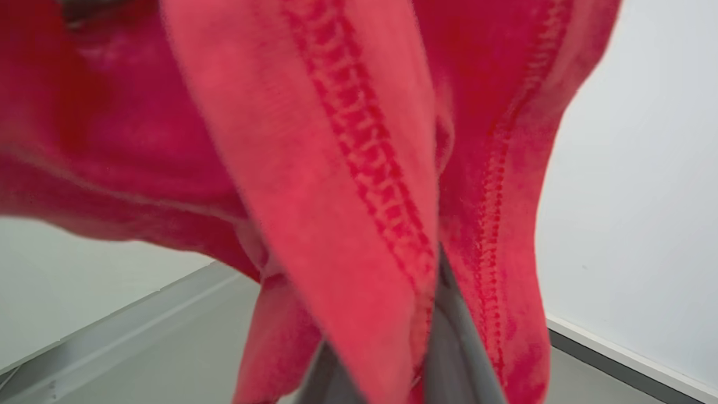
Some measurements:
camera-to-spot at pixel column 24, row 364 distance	65.4 cm.
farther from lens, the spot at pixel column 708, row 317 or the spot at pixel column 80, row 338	The spot at pixel column 80, row 338.
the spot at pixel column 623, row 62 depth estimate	46.4 cm.
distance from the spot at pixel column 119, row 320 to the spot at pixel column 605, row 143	86.6 cm.
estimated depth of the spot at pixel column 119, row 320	71.6 cm.
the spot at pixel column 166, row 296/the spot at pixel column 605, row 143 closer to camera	The spot at pixel column 605, row 143.
